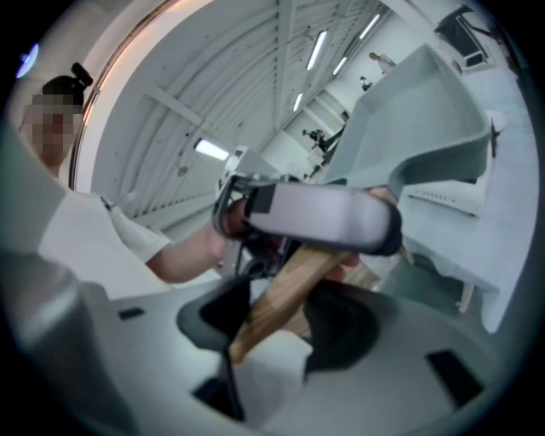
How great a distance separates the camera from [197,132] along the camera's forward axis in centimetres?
146.8

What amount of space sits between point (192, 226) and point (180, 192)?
3.541 ft

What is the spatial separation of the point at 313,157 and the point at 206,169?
181.57 inches

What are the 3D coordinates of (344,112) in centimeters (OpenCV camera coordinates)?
(336.0, -496.6, 486.5)

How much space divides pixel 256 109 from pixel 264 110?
48.0 centimetres

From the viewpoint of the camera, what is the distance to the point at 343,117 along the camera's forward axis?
4914 mm

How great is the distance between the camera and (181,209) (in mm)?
2730

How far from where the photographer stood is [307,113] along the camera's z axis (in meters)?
5.045

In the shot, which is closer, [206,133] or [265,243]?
[265,243]

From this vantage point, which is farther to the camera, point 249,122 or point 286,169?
point 286,169

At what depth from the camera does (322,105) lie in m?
4.859

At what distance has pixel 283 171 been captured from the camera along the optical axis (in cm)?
584.5

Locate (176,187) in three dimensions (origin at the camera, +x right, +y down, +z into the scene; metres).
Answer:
(-2.101, -0.551, 2.281)

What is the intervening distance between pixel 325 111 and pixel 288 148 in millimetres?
2691

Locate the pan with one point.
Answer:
(421, 128)

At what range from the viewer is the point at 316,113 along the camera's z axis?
5.043 m

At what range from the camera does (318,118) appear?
16.702 feet

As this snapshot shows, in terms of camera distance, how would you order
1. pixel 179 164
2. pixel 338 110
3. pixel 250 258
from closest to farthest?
1. pixel 250 258
2. pixel 179 164
3. pixel 338 110
